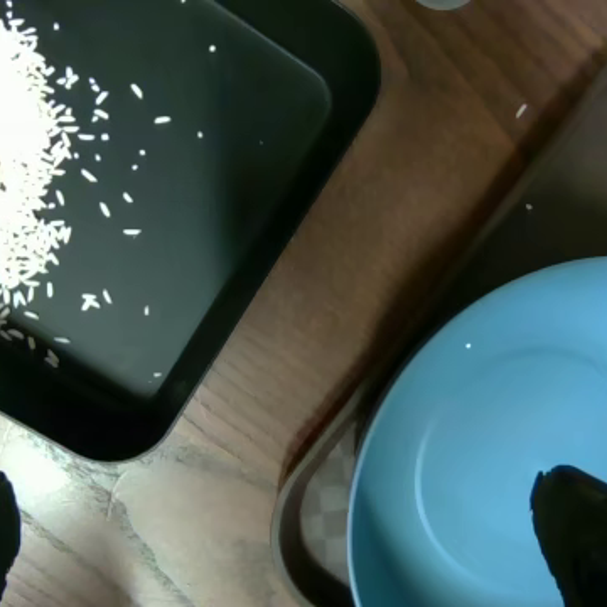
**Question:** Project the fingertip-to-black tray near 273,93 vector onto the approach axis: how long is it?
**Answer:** 17.3 cm.

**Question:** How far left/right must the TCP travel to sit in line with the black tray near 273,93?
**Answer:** 0.1 cm right.

